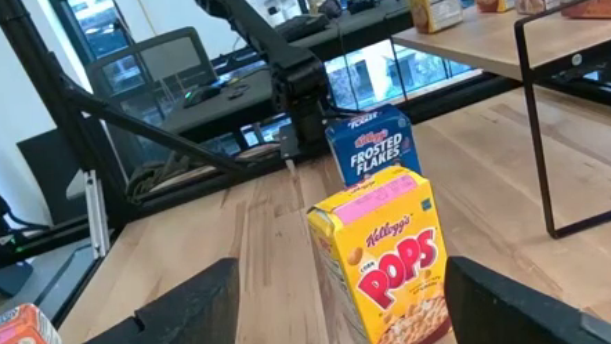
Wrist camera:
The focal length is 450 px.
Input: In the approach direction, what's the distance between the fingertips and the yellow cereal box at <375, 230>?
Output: 6.0 in.
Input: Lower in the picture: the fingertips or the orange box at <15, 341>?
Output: The orange box at <15, 341>.
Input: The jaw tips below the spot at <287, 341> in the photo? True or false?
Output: False.
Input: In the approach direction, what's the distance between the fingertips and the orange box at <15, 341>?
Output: 5.2 in.
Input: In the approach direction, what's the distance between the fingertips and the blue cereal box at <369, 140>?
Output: 12.4 in.
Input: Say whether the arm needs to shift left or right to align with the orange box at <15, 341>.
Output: Left.
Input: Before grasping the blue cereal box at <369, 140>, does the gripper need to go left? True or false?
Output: False.
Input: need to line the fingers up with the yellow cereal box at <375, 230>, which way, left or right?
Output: Right.
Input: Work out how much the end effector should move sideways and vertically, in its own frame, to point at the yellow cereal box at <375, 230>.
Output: Right 1.2 in, then down 2.3 in.
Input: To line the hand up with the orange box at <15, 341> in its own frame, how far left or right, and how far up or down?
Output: Left 7.6 in, then down 5.0 in.
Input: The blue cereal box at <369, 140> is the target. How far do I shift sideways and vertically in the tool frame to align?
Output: Right 1.9 in, then down 1.6 in.
